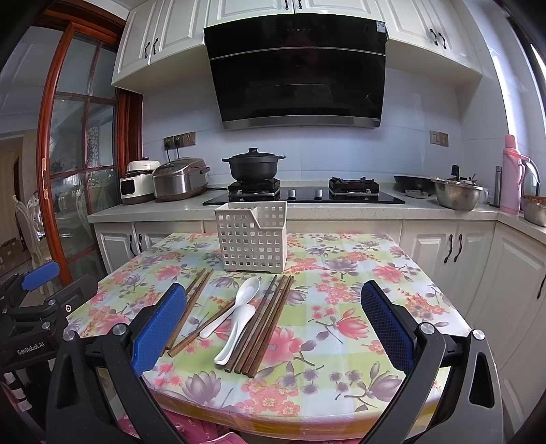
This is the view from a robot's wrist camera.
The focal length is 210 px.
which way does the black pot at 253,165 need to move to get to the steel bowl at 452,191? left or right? Right
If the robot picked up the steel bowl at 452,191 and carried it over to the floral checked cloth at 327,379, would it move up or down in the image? Down
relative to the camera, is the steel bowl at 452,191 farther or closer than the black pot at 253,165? Closer
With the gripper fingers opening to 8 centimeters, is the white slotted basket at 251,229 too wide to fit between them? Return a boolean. True
